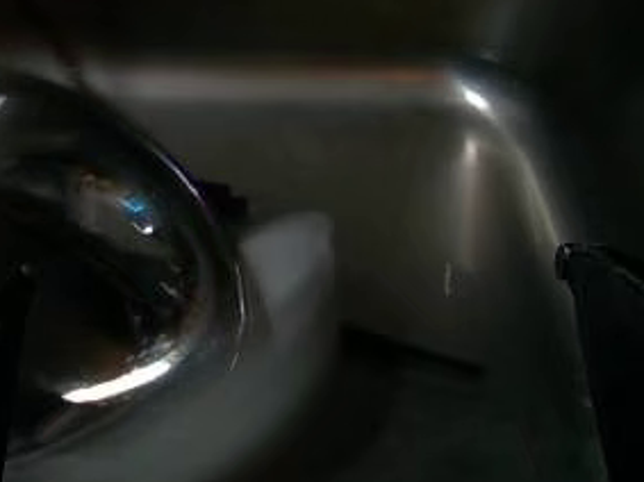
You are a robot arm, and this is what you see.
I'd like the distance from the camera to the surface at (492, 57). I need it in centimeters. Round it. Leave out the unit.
44
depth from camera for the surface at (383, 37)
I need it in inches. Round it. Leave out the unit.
17
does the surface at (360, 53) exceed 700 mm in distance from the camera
Nope
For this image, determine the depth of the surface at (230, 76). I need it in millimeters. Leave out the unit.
432
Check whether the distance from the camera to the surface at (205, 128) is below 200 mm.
Nope
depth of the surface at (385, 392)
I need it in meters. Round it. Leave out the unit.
0.36
